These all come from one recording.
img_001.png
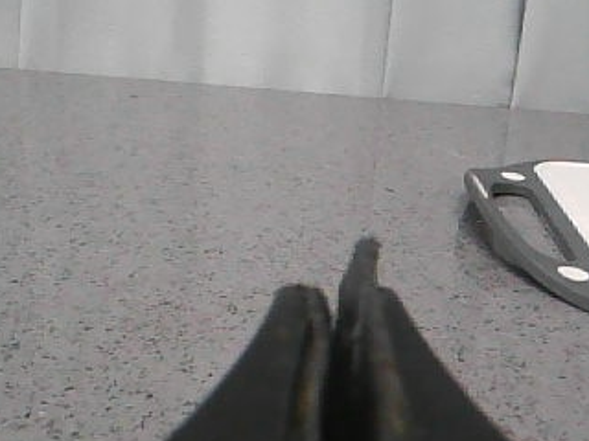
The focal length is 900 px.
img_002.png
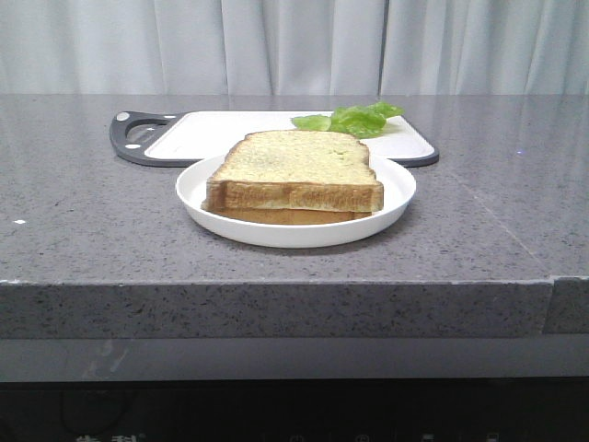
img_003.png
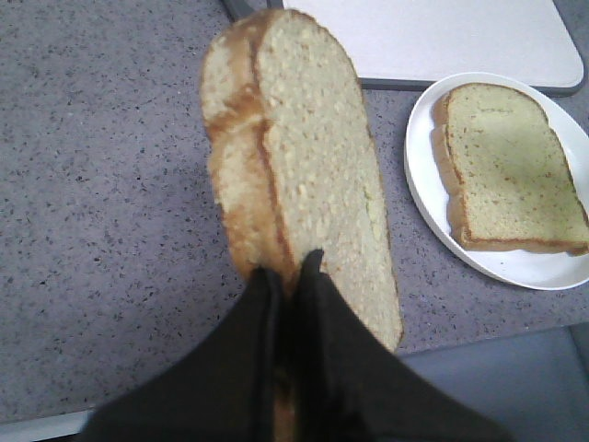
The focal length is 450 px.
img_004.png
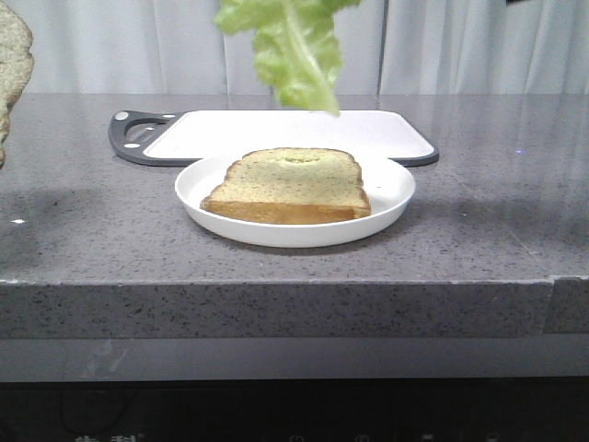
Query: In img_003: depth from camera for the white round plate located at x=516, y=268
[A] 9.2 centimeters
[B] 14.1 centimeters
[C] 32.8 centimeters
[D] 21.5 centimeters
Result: [C] 32.8 centimeters
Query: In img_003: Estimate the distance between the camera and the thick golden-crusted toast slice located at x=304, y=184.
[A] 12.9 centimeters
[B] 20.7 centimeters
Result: [A] 12.9 centimeters
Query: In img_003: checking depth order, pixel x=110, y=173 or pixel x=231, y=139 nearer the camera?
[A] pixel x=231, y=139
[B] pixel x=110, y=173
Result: [A] pixel x=231, y=139
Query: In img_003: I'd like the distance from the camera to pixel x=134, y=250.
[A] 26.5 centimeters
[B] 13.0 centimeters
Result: [A] 26.5 centimeters
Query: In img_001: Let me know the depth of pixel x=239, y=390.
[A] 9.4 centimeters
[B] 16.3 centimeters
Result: [A] 9.4 centimeters
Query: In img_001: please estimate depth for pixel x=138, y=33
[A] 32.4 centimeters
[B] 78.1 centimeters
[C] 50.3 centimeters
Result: [B] 78.1 centimeters
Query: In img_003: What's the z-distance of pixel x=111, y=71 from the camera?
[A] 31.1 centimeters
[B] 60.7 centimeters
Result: [A] 31.1 centimeters
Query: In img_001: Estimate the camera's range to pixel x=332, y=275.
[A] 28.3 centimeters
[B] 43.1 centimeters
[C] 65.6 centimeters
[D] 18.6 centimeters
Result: [B] 43.1 centimeters
